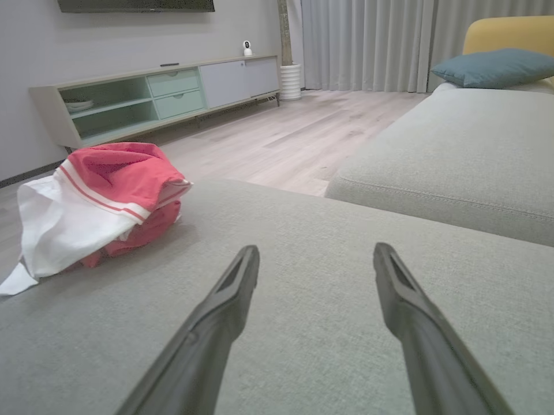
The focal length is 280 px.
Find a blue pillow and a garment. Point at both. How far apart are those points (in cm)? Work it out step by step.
Blue pillow: at (496, 65), depth ≈ 128.8 cm
Garment: at (98, 202), depth ≈ 35.1 cm
Gap across the image ≈ 133.7 cm
Depth gap = 128.8 - 35.1 = 93.7 cm
Distance = √(gap across the image² + depth gap²) = √(133.7² + 93.7²) = 163.3 cm
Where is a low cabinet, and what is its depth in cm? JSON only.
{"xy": [155, 95], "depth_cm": 198.7}
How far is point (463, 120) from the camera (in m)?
0.785
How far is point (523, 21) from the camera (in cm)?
200.1
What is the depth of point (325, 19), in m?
3.479
